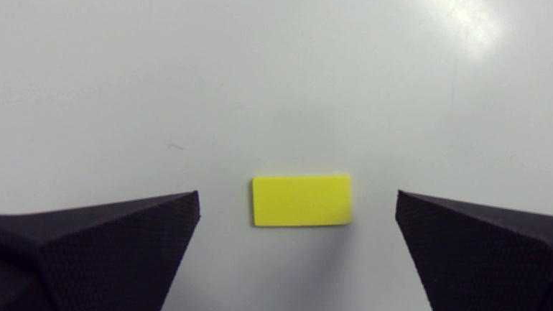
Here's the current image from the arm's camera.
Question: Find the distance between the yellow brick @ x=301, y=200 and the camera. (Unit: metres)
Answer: The camera sees the yellow brick @ x=301, y=200 at a depth of 0.136 m.

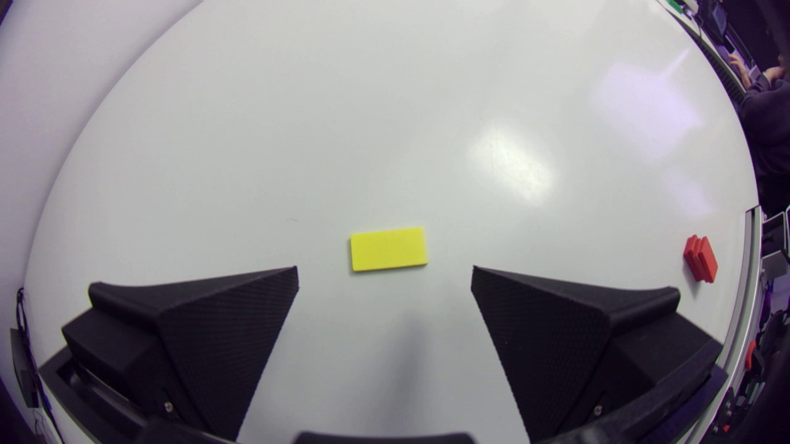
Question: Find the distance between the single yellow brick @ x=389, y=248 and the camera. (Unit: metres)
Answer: The camera sees the single yellow brick @ x=389, y=248 at a depth of 0.155 m.

